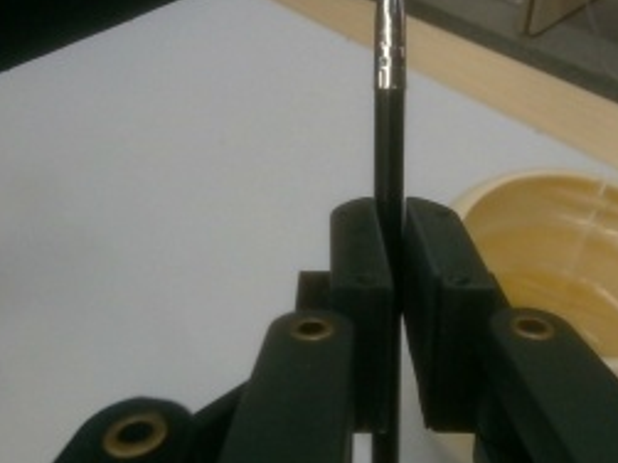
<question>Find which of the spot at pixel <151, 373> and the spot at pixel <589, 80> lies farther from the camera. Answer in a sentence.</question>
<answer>Looking at the spot at pixel <151, 373> and the spot at pixel <589, 80>, the one further back is the spot at pixel <589, 80>.</answer>
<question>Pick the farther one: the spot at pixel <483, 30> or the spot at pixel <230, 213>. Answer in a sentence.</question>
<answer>Of the two, the spot at pixel <483, 30> and the spot at pixel <230, 213>, the farther is the spot at pixel <483, 30>.</answer>
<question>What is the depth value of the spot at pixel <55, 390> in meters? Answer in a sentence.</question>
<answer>The spot at pixel <55, 390> is at a depth of 0.278 m.</answer>
